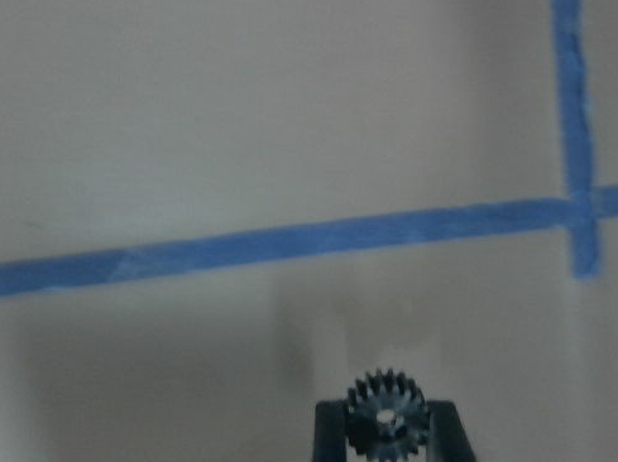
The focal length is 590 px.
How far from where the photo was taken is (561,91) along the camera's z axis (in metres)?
0.171

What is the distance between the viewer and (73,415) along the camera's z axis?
18.7cm

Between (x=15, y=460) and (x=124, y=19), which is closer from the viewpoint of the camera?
(x=124, y=19)

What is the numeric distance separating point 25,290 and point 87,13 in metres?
0.084

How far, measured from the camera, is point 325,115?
0.565ft

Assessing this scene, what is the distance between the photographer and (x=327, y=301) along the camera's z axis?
0.594ft

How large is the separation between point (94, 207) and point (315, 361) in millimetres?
81

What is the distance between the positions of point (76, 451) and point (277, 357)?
70 millimetres

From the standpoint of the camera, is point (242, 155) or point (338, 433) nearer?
point (338, 433)

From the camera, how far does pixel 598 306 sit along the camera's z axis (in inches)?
7.14

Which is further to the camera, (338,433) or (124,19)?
(124,19)

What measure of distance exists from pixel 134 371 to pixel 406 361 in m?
0.085

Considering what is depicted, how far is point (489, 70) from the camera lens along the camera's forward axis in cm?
17.0

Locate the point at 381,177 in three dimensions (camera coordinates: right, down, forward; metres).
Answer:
(0.022, -0.016, 0.175)

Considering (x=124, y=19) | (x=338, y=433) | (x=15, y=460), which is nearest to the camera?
(x=338, y=433)

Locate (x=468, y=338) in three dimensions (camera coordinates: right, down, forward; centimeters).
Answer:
(5.0, 3.4, 18.3)

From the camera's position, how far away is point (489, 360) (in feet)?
0.604

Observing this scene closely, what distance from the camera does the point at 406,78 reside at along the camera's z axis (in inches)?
6.71

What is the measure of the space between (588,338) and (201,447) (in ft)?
0.420

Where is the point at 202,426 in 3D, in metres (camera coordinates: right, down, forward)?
(-0.033, 0.062, 0.188)

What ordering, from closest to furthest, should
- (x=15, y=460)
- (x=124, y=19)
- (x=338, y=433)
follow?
(x=338, y=433) < (x=124, y=19) < (x=15, y=460)

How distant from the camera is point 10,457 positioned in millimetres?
190

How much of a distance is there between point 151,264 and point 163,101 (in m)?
0.048
